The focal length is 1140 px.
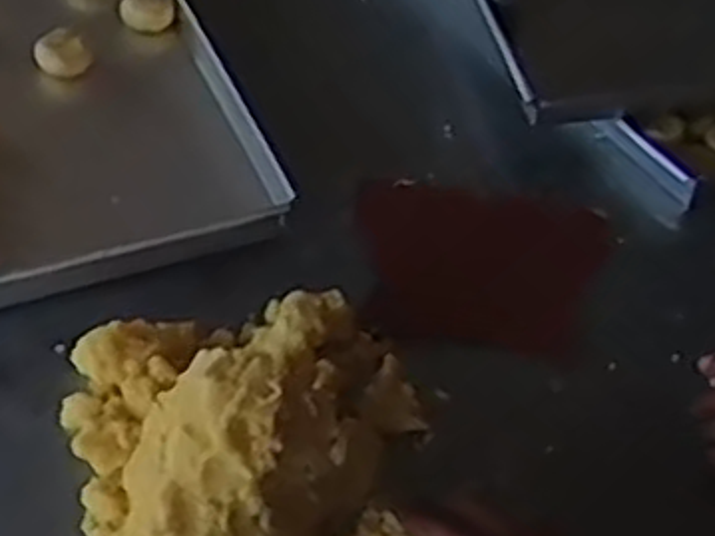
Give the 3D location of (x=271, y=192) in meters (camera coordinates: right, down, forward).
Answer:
(-0.058, -0.051, 0.772)

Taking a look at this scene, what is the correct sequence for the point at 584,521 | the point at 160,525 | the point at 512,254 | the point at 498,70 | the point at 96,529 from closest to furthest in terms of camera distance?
the point at 160,525 → the point at 96,529 → the point at 584,521 → the point at 512,254 → the point at 498,70

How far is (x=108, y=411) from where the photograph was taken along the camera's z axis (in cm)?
64.5

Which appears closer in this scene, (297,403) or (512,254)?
(297,403)

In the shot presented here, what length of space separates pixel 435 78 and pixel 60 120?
303mm

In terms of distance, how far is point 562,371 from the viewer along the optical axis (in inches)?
28.03

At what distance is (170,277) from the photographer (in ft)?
2.468

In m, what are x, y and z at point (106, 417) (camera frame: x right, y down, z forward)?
(-0.143, 0.085, 0.642)

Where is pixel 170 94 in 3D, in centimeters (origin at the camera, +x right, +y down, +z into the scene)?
(-14.2, -13.1, 87.1)

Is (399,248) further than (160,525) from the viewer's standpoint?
Yes

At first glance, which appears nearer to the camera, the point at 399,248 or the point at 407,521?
the point at 407,521

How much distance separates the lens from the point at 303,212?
754 mm

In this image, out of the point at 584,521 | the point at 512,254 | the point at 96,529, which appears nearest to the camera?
the point at 96,529

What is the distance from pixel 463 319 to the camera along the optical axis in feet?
2.442

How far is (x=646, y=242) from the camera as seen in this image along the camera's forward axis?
0.807m

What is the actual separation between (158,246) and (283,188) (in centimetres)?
9.1

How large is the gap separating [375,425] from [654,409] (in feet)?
0.561

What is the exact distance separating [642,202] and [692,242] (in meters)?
0.046

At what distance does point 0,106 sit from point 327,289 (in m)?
0.316

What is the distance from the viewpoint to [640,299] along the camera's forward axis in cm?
75.0

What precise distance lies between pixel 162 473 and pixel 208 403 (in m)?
0.042

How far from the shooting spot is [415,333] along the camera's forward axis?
0.729 metres

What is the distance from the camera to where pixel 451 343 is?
0.717m
